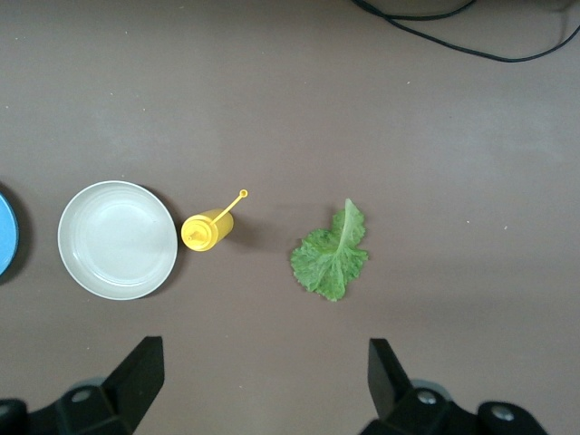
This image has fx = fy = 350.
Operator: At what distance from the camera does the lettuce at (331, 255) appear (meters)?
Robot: 0.572 meters
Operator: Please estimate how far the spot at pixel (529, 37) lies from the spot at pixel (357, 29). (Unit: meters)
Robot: 0.275 meters
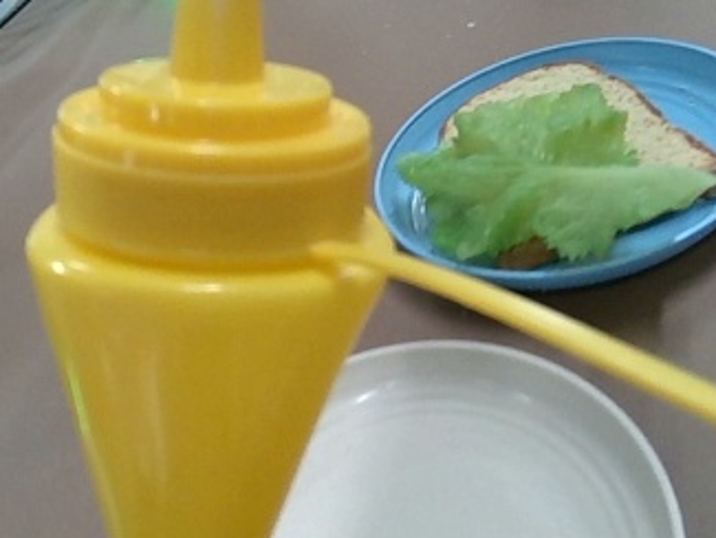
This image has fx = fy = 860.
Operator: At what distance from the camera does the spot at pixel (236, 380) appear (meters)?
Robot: 0.097 meters
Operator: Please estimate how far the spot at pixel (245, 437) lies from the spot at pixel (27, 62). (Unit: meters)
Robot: 0.884 meters
